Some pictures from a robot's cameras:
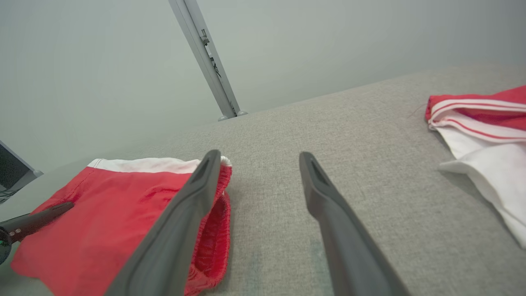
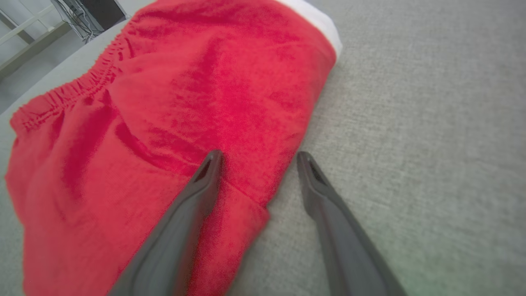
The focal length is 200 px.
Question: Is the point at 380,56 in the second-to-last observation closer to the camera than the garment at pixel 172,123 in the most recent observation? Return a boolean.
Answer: False

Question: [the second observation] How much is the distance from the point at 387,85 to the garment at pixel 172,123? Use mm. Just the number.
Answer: 119

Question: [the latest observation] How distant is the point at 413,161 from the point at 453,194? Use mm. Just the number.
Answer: 18

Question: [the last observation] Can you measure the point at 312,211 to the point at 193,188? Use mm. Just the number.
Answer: 48

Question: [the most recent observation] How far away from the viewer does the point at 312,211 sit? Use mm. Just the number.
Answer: 80

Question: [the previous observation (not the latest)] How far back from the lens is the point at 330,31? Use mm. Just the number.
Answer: 508

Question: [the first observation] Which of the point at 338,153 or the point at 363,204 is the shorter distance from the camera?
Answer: point at 363,204

